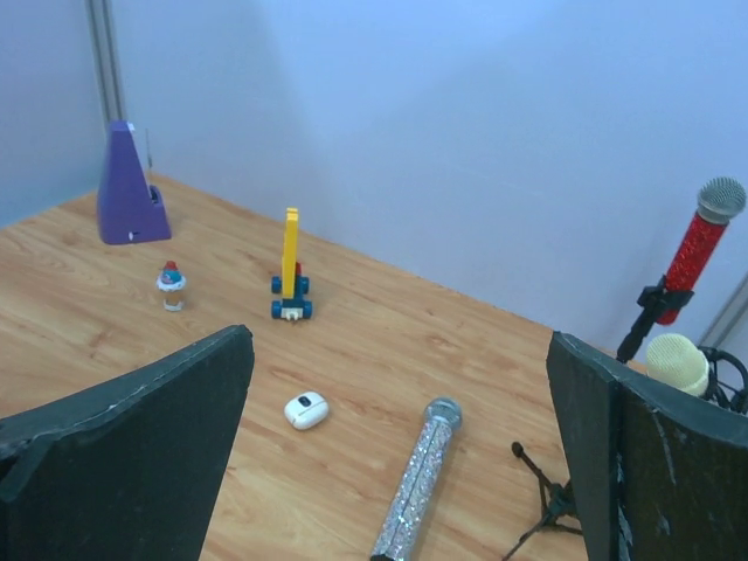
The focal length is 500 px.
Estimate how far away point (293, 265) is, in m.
0.747
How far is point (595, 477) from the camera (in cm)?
10.8
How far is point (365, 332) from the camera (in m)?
0.809
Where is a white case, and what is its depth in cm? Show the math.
Position in the image: (306, 409)
Edge pixels: (289, 422), (324, 399)
Apparent span = √((324 − 289)² + (422 − 399)²) = 42 px
Physical span ≈ 5.2 cm
Depth = focal length × physical span / apparent span = 500 × 5.2 / 42 = 61.9 cm
